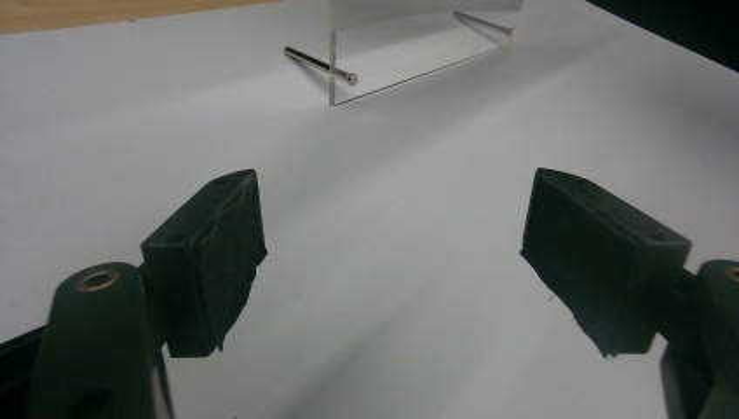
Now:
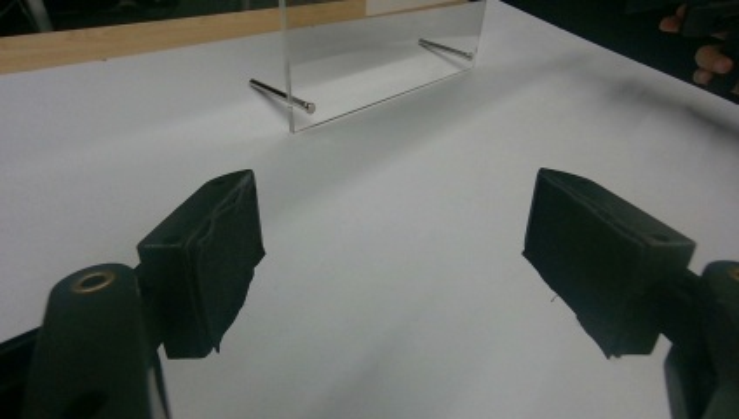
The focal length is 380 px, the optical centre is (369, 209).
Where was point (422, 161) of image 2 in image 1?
[465, 141]
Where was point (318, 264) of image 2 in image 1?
[366, 246]
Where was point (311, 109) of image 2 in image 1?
[353, 80]
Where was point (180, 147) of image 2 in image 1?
[217, 116]
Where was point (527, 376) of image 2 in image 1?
[583, 370]
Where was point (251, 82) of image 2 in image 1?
[287, 50]
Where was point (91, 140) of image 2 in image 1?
[125, 105]
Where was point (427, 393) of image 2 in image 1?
[485, 384]
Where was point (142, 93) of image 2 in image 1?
[174, 57]
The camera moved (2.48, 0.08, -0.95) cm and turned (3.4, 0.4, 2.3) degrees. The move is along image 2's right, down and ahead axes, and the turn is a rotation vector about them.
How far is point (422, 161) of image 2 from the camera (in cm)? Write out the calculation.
Match in image 1: (465, 141)
Lens distortion: small
Without the rotation = (465, 141) rotated by (-3.4, -0.4, -2.3) degrees = (459, 160)
Disparity in x = 459 - 422 = 37 px
Pixels from centre = 459 - 369 = 90 px
Depth = (focal length * move right - pixels from centre * move ahead) / disparity = (380 * 2.48 - 90 * (-0.95)) / 37 = (942.4 - (-85.5)) / 37 = 1027.9 / 37 = 27.8 cm
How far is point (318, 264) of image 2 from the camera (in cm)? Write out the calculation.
Match in image 1: (366, 246)
Lens distortion: small
Without the rotation = (366, 246) rotated by (-3.4, -0.4, -2.3) degrees = (365, 269)
Disparity in x = 365 - 318 = 47 px
Pixels from centre = 365 - 369 = -4 px
Depth = (focal length * move right - pixels from centre * move ahead) / disparity = (380 * 2.48 - (-4) * (-0.95)) / 47 = (942.4 - 3.8) / 47 = 938.6 / 47 = 20.0 cm
